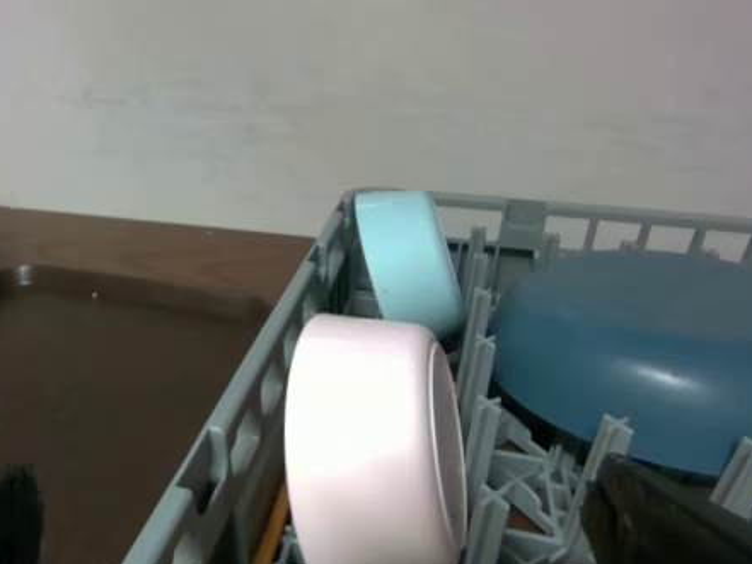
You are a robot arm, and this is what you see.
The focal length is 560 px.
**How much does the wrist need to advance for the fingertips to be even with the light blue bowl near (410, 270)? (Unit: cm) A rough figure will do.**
24cm

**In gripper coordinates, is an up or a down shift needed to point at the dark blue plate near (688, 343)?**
Down

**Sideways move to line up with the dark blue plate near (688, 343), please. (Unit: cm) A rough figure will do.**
Right 18cm

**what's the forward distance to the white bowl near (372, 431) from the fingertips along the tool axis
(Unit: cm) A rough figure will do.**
8cm

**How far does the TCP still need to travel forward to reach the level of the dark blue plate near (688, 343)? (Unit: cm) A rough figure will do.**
15cm

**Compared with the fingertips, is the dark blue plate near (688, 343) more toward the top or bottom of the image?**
Top

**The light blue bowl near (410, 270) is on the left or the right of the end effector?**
Right

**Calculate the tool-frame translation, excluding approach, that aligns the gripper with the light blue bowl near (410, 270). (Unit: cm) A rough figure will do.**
Right 6cm, down 5cm

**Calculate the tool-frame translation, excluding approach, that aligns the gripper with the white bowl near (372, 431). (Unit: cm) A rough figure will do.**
Right 2cm, down 5cm

